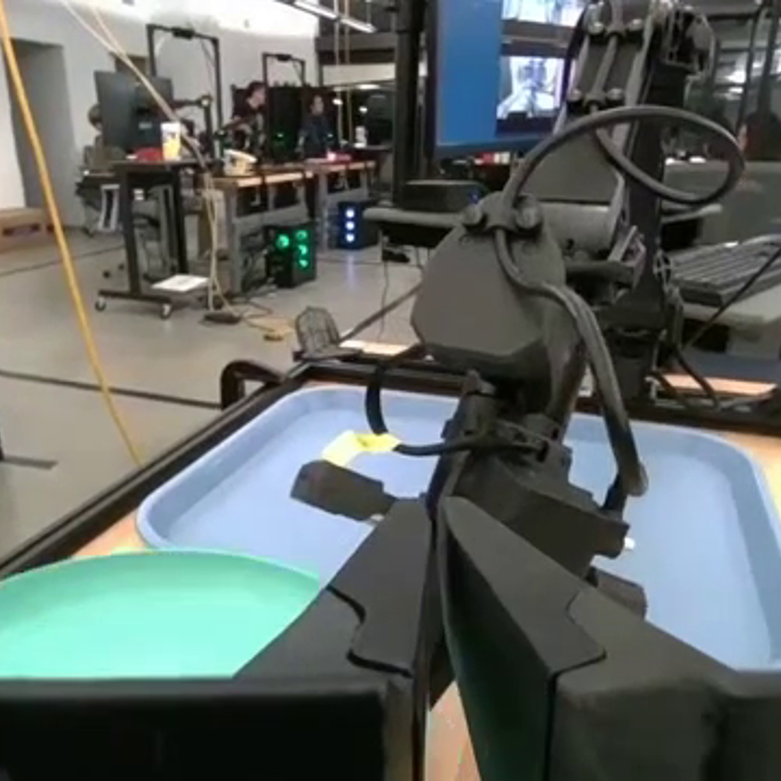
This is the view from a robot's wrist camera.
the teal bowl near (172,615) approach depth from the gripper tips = 23 cm
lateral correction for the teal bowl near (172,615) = Left
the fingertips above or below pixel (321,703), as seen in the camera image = Above
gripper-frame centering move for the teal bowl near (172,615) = Left 12 cm, then down 20 cm
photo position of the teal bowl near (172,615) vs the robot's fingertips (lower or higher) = Lower
